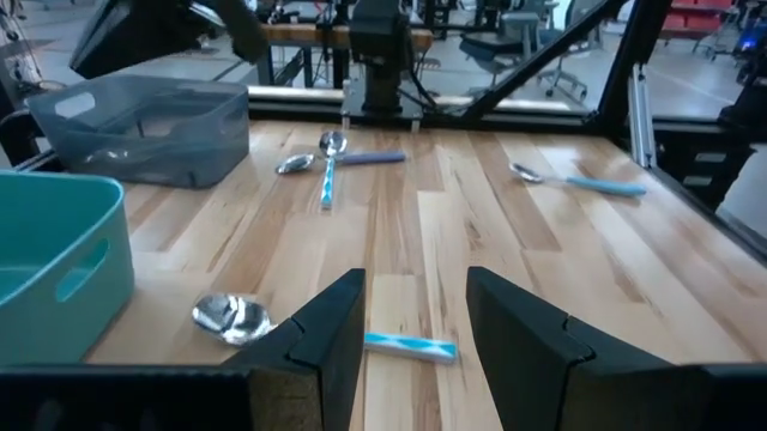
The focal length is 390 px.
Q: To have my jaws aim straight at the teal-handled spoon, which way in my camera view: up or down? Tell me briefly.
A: Shift down.
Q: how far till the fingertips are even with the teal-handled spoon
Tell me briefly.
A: It's 4.5 in.
